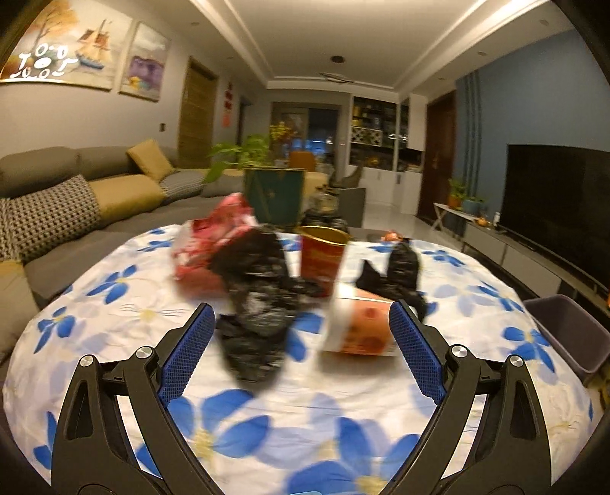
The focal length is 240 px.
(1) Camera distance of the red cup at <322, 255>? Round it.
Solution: 11 inches.
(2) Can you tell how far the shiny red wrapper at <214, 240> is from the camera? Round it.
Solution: 10 inches.
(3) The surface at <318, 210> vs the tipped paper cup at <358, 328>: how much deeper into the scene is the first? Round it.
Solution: 32 inches.
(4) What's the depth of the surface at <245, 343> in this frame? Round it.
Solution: 7 inches.
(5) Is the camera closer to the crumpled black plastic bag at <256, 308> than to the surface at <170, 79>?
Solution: Yes.
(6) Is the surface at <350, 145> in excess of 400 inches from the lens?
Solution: No.
